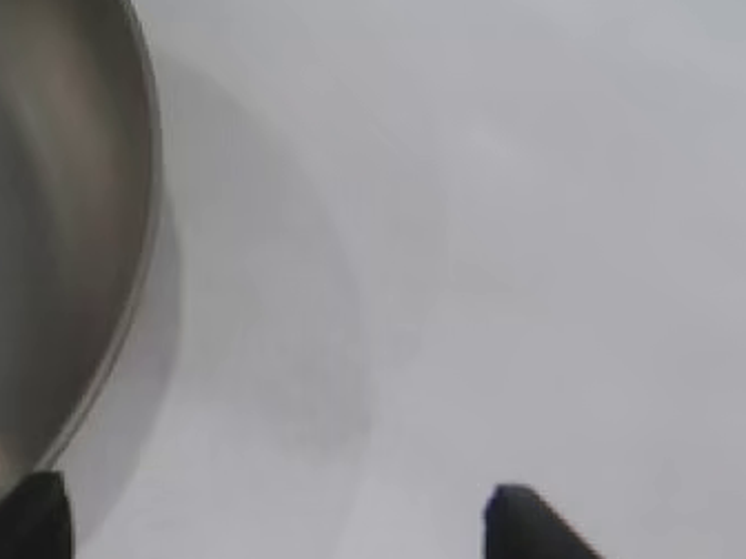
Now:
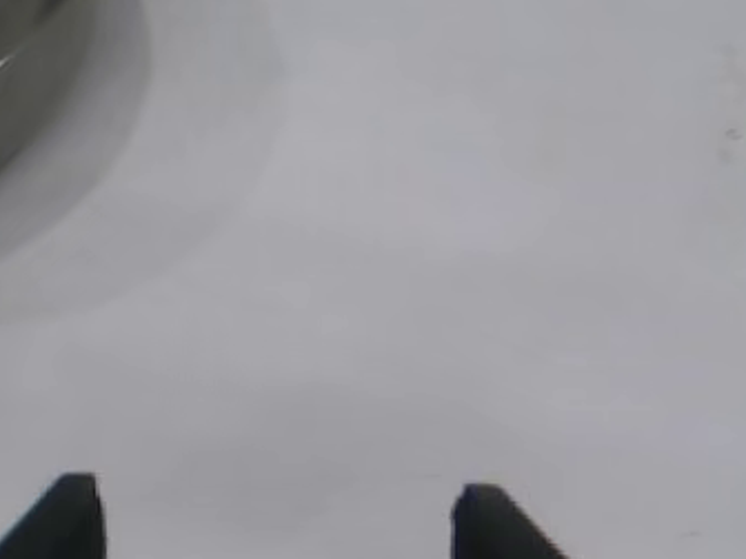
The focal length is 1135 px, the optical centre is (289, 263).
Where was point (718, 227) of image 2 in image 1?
out of view
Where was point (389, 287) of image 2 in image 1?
out of view
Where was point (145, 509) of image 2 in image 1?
out of view
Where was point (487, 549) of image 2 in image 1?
on the gripper
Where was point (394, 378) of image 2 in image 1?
out of view
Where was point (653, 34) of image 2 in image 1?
out of view
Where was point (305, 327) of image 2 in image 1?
out of view
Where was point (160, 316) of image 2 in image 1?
out of view
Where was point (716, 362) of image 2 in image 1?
out of view
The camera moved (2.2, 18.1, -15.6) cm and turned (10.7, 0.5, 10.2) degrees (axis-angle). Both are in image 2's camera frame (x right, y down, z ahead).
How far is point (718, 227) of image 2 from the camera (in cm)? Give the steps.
Match in image 1: out of view, so can't triangulate
Depth ≈ 39.0 cm
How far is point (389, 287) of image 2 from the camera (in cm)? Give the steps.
Match in image 1: out of view, so can't triangulate
Depth ≈ 38.1 cm
